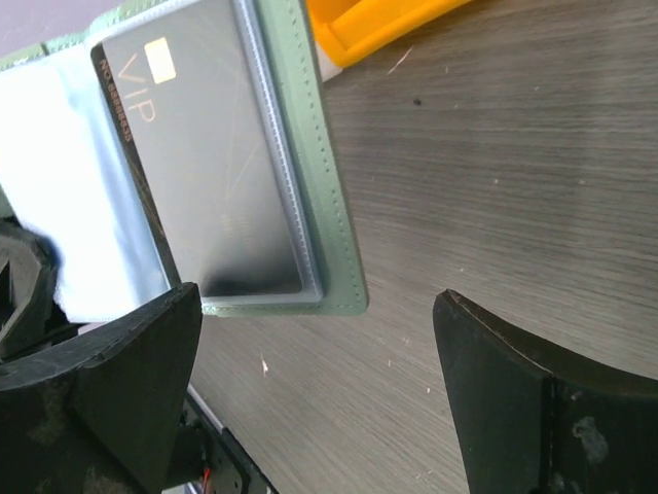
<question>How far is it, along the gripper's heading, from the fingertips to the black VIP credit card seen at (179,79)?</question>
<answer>roughly 34 mm</answer>
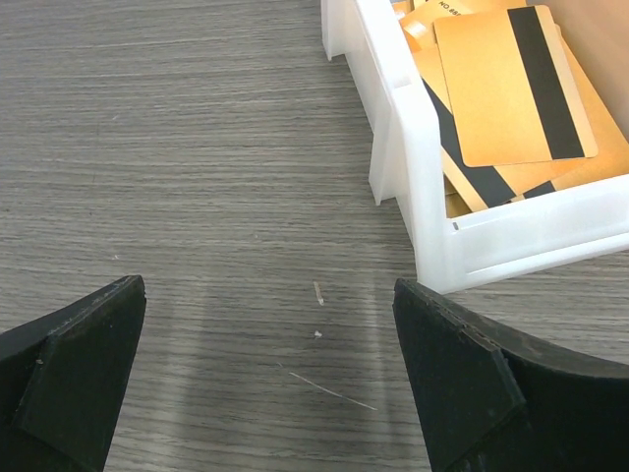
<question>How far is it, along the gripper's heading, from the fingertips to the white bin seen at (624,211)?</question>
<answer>roughly 15 mm</answer>
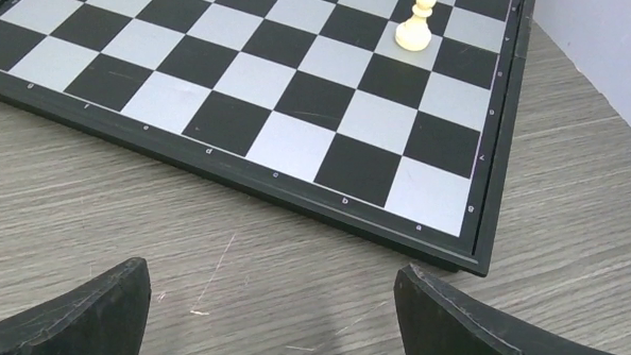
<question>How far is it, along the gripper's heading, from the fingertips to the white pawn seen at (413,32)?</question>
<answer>roughly 182 mm</answer>
